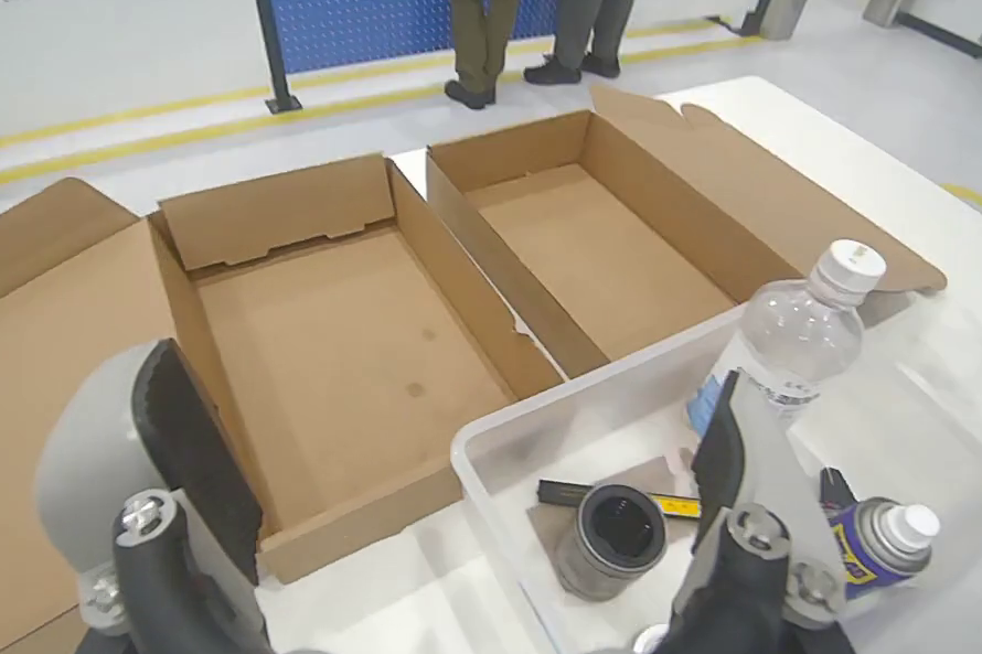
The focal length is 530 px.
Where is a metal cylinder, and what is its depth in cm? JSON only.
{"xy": [612, 540], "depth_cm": 30.4}
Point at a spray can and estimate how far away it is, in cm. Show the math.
Position in the image: (887, 540)
Endpoints: (879, 497), (898, 581)
Apparent size = sqrt((898 - 879)**2 + (581 - 497)**2) = 86 px
True size ~ 4.3 cm
Distance from the camera = focal length * true size / apparent size = 530 * 4.3 / 86 = 26.5 cm
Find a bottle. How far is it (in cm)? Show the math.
Position in the image: (799, 334)
Endpoints: (749, 302), (823, 379)
Apparent size = sqrt((823 - 749)**2 + (379 - 302)**2) = 107 px
True size ~ 6.0 cm
Distance from the camera = focal length * true size / apparent size = 530 * 6.0 / 107 = 29.7 cm
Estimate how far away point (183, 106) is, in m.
2.177
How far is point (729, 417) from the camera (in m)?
0.107
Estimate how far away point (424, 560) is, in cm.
34.1
